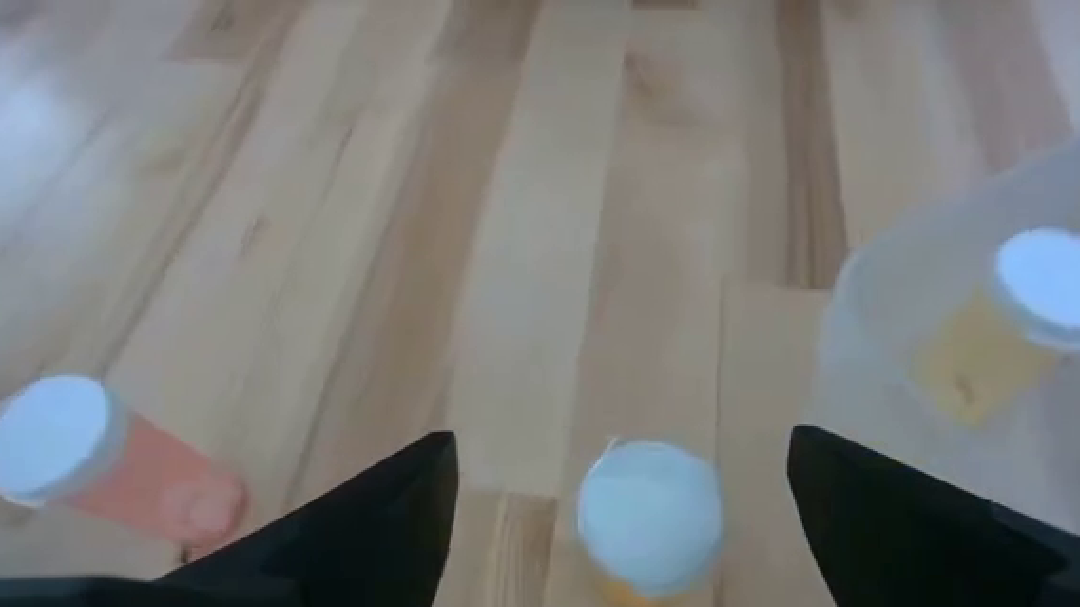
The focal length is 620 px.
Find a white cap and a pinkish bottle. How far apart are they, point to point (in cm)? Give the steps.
White cap: pixel (651, 518), depth ≈ 10.9 cm
Pinkish bottle: pixel (90, 459), depth ≈ 12.3 cm
Difference in the image plane ≈ 11.1 cm
Depth difference = 12.3 - 10.9 = 1.4 cm
Straight-line distance = √(difference in the image plane² + depth difference²) = √(11.1² + 1.4²) = 11.2 cm
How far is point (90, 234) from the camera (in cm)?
23.7
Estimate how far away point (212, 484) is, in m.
0.164
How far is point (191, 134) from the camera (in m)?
0.264
